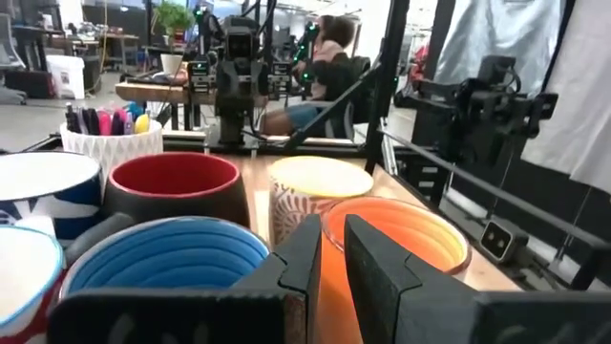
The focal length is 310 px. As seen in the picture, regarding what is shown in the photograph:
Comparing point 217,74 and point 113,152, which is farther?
point 217,74

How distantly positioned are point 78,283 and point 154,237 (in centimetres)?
4.2

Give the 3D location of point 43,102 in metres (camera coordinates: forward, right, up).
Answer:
(4.465, -3.865, 1.057)

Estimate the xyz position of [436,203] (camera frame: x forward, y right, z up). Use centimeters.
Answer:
(85.0, 35.5, -7.7)

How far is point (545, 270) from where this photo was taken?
36.8cm

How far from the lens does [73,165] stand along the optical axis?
8.32 inches

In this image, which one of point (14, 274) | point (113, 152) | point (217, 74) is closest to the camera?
point (14, 274)

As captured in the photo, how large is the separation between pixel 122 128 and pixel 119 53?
5.414m

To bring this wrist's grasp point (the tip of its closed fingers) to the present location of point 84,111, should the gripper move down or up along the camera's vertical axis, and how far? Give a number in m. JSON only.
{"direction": "up", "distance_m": 0.100}

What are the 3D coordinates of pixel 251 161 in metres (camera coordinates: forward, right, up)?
(0.722, -0.132, 0.033)

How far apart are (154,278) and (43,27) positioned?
596.8cm

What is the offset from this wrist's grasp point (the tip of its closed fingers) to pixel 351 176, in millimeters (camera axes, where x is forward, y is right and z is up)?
(149, 26, 18)

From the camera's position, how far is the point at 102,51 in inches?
183.50

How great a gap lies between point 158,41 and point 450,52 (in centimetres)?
264.6

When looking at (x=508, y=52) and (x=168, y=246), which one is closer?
(x=168, y=246)

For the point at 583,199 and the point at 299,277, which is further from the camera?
the point at 583,199

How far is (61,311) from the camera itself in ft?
0.112

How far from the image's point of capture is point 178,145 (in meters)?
0.747

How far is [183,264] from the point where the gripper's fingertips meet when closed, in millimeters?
107

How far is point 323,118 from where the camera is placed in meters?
0.798

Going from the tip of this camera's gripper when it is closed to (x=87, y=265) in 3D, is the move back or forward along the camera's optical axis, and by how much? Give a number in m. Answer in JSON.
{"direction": "forward", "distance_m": 0.025}

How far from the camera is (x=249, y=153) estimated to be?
2.532 feet

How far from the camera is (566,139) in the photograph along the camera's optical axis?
1.784 meters

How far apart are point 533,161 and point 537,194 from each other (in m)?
0.211

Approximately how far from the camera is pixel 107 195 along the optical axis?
0.191 metres

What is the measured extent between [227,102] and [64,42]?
542.5 centimetres

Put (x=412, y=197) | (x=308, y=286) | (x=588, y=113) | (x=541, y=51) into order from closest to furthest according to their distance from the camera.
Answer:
(x=308, y=286)
(x=412, y=197)
(x=588, y=113)
(x=541, y=51)
